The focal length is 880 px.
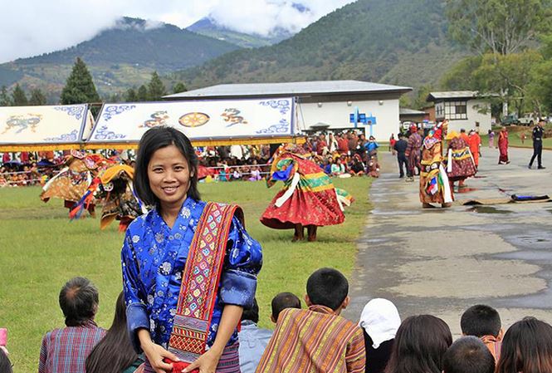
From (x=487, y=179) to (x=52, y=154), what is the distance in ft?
72.0

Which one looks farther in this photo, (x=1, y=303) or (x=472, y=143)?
(x=472, y=143)

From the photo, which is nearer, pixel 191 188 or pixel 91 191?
pixel 191 188

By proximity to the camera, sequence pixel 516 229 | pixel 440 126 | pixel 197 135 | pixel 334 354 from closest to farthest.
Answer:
1. pixel 334 354
2. pixel 516 229
3. pixel 440 126
4. pixel 197 135

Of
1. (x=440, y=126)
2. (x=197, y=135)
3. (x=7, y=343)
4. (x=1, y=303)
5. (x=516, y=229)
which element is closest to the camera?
(x=7, y=343)

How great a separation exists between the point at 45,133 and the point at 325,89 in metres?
49.3

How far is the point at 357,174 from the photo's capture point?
33219mm

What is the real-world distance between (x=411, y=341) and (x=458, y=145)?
17.5 m

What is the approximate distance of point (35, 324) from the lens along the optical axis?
27.3 feet

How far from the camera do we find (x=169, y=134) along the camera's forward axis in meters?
3.49

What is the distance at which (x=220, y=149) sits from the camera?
3622 cm

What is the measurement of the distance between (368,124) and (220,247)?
228 ft

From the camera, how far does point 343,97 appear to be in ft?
243

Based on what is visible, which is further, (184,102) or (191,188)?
(184,102)

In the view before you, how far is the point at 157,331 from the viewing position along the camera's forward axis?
3396 mm

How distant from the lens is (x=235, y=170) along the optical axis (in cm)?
3366

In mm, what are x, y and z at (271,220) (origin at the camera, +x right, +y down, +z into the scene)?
(-75, 516, 13344)

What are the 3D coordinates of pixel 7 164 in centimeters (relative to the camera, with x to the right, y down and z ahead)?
(-1121, -90, 3669)

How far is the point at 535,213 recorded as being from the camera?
1642 centimetres

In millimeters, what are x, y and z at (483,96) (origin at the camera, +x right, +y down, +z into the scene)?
(17602, -7604, 74688)

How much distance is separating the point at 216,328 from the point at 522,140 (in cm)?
5602

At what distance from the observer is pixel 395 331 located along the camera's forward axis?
18.2 feet

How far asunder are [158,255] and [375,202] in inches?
715
